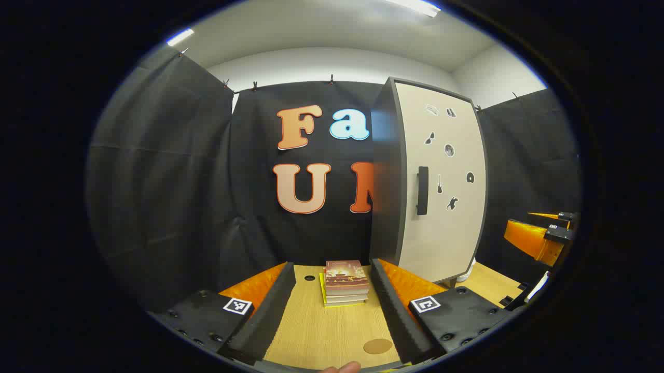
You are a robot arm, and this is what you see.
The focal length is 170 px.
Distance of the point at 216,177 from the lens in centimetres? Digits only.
76.5
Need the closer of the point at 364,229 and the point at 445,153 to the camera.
point at 445,153
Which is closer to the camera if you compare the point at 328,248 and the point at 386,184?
point at 386,184
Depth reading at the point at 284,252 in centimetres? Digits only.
95.8
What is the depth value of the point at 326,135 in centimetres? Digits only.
96.1
